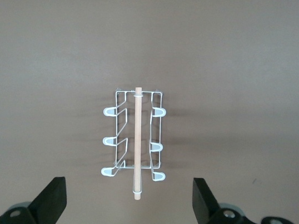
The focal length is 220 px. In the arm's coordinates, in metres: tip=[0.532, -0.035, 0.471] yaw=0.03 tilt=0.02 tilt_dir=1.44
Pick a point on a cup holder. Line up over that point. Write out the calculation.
Cup holder: at (136, 139)
Where the gripper would land: (137, 128)
Error right in the image ≈ -0.004 m
Error up in the image ≈ -0.024 m
Image right, in the arm's axes = (cos(yaw), sin(yaw)) = (cos(0.03), sin(0.03)) = (1.000, 0.030)
Image up, in the arm's axes = (-sin(yaw), cos(yaw)) = (-0.030, 1.000)
Move = error right * image right + error up * image up = -0.004 * (1.000, 0.030) + (-0.024) * (-0.030, 1.000) = (-0.003, -0.024) m
Target = tip + move = (0.532, -0.035) + (-0.003, -0.024) = (0.529, -0.059) m
Distance to move = sqrt((-0.003)^2 + (-0.024)^2) = 0.024 m
Lined up to begin with (within 0.02 m)? 0.024 >= 0.02, so no
